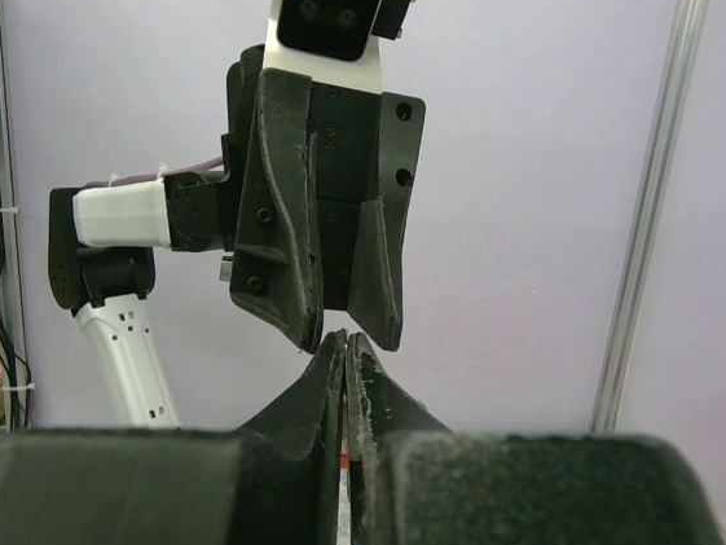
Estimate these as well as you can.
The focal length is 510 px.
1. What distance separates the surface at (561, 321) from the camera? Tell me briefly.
The estimated depth of the surface at (561, 321) from the camera is 93.4cm.
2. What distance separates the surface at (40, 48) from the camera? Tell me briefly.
The estimated depth of the surface at (40, 48) from the camera is 64.4cm.
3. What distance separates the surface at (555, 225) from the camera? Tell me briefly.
The estimated depth of the surface at (555, 225) from the camera is 88.4cm.
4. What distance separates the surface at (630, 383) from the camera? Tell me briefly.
The estimated depth of the surface at (630, 383) from the camera is 94.7cm.
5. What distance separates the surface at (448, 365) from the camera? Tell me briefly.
The estimated depth of the surface at (448, 365) from the camera is 90.2cm.
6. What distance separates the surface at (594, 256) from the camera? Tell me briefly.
The estimated depth of the surface at (594, 256) from the camera is 91.7cm.
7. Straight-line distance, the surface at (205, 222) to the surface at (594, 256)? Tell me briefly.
The straight-line distance between the surface at (205, 222) and the surface at (594, 256) is 77.9cm.
